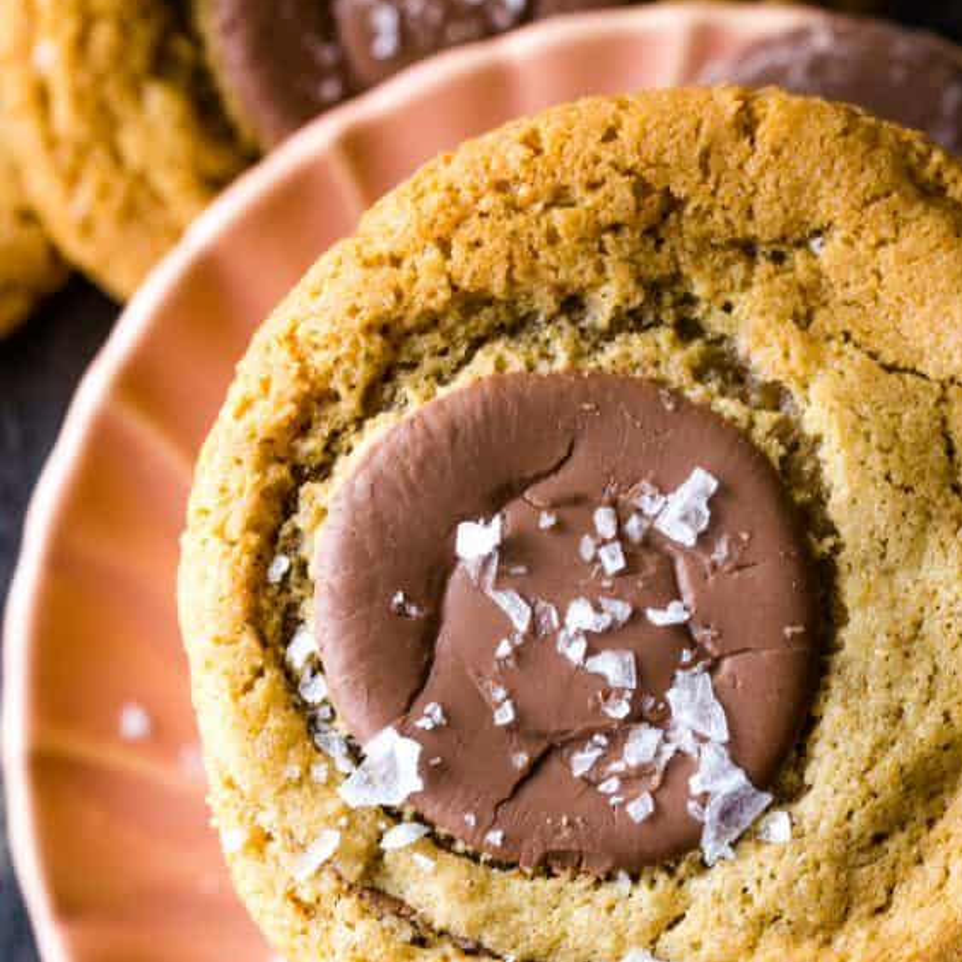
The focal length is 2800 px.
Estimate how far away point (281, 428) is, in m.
0.17
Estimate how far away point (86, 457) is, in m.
0.20
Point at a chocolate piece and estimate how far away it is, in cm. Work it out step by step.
Location: (569, 617)
Edge pixels: (387, 431), (757, 810)
Size in pixels = √((757 - 387)² + (810 - 431)²) = 530 px
Physical size ≈ 3.2 cm
Distance from the camera = focal length · physical size / size in pixels = 2800 · 3.2 / 530 = 16.9 cm
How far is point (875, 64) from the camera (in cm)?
20.2
